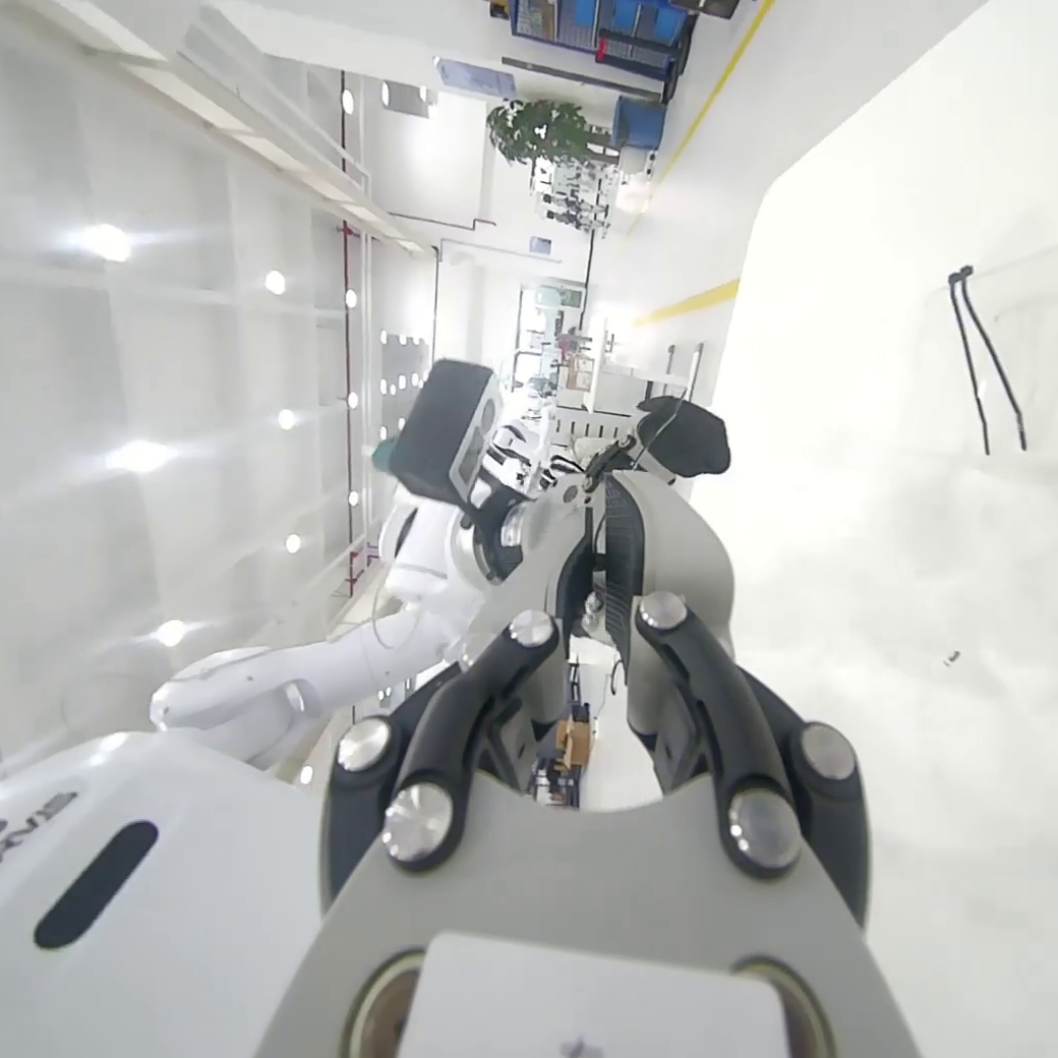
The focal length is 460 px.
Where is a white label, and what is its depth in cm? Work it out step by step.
Location: (495, 1005)
Edge pixels: (413, 1004), (779, 1004)
Size in pixels = 779 - 413 = 366 px
Real size ≈ 3.7 cm
Distance = focal length * real size / size in pixels = 460 * 3.7 / 366 = 4.7 cm
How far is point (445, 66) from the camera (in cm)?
401.7
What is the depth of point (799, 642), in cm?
38.8
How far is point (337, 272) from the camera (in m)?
6.419
